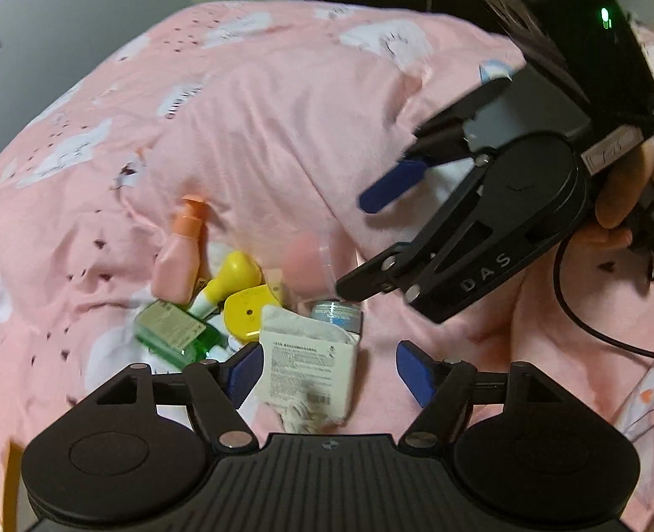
From where the picture was taken, the orange cap near (189, 224) is about 267 mm away.
The photo places the yellow bulb bottle near (233, 275) at a depth of 261 mm.
The white labelled packet near (309, 362) has a depth from the camera of 205 mm.
Straight-line distance, the small blue-labelled jar near (336, 313) to the yellow lid near (248, 313): 72 mm.
